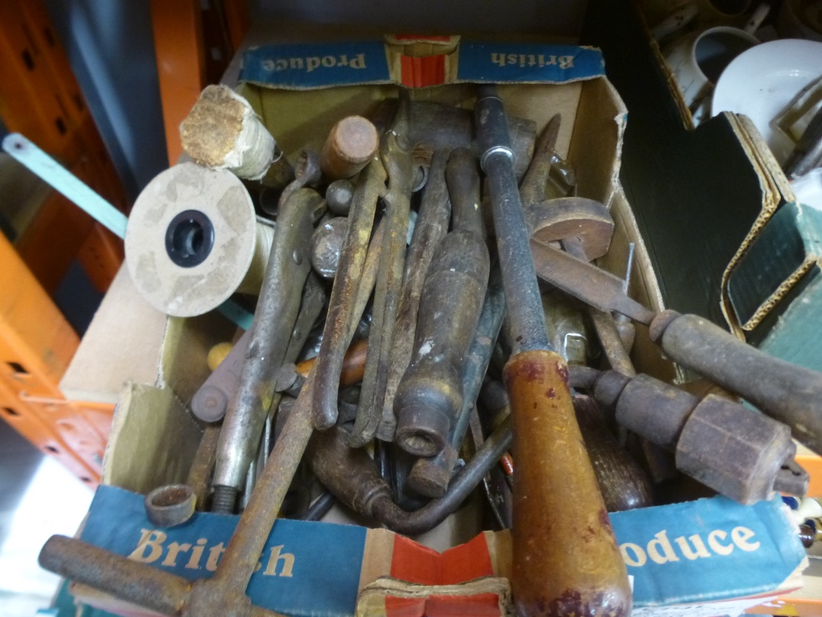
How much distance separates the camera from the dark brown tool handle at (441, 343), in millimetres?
326 mm.
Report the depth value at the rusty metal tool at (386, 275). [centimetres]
37.7 cm.
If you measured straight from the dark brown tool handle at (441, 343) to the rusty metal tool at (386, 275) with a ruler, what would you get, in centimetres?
6.9 cm.
